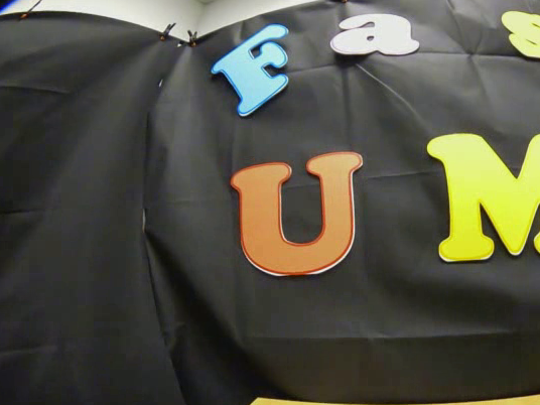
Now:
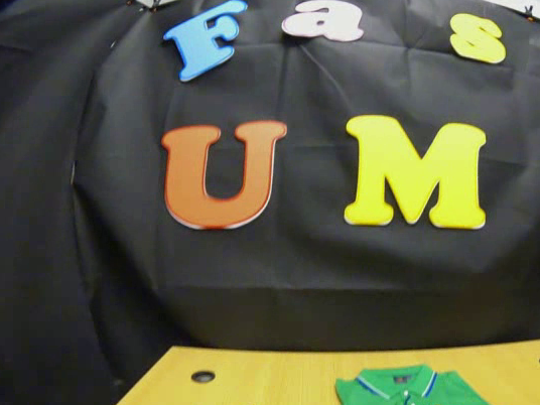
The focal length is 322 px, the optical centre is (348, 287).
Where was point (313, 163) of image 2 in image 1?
[398, 195]
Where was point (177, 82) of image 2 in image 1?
[237, 117]
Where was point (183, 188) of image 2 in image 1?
[260, 233]
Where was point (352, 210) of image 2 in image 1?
[447, 245]
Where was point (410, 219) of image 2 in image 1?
[513, 249]
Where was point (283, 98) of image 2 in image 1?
[352, 124]
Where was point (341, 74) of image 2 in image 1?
[408, 91]
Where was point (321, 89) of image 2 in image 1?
[392, 110]
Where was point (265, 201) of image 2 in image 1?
[349, 242]
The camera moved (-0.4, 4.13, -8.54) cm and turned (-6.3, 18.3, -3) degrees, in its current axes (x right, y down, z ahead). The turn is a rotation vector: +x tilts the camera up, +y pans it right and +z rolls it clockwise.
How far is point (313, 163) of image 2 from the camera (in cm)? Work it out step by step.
In image 1: (398, 195)
Lens distortion: too large to triangulate
Depth ≈ 73.0 cm
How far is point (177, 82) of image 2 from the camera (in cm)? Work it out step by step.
In image 1: (237, 117)
Lens distortion: too large to triangulate
Depth ≈ 63.7 cm
